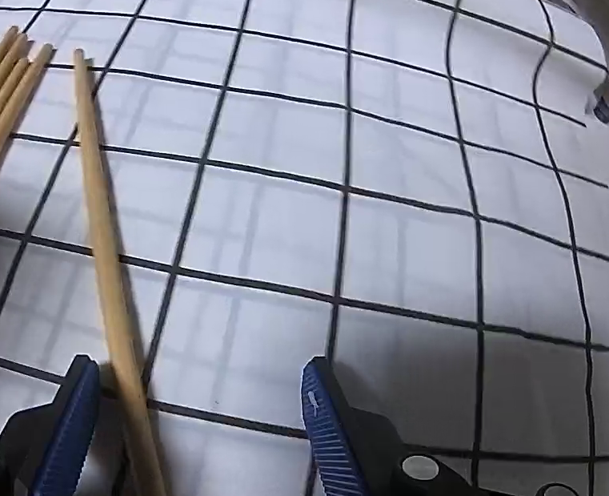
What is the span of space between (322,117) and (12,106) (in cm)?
11.4

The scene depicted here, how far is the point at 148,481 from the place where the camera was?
0.348ft

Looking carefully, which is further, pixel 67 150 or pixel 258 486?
pixel 67 150

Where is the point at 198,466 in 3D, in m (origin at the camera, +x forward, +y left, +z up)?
(0.112, 0.024, -0.054)

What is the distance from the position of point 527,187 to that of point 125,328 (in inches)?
6.14

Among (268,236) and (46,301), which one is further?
(268,236)

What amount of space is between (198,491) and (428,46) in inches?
7.96

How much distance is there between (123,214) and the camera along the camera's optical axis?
142 millimetres

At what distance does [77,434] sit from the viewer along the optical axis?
8.8 centimetres

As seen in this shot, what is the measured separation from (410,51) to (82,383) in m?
0.191

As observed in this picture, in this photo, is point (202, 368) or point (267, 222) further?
point (267, 222)

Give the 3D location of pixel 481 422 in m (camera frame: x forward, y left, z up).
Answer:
(0.131, -0.054, -0.049)

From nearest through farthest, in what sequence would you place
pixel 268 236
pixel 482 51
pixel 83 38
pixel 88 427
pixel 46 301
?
pixel 88 427
pixel 46 301
pixel 268 236
pixel 83 38
pixel 482 51

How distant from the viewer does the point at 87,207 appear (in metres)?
0.140

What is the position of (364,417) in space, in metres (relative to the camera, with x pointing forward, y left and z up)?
(0.097, -0.013, -0.034)

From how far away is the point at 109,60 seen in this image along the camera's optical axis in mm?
175

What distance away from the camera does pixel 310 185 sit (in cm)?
16.0

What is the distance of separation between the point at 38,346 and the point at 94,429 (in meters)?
0.028

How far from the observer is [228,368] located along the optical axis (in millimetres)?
126

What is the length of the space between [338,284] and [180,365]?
0.051 meters

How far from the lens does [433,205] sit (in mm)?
165

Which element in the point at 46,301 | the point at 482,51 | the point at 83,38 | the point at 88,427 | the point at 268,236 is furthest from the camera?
the point at 482,51

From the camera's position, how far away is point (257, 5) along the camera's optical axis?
0.672 feet
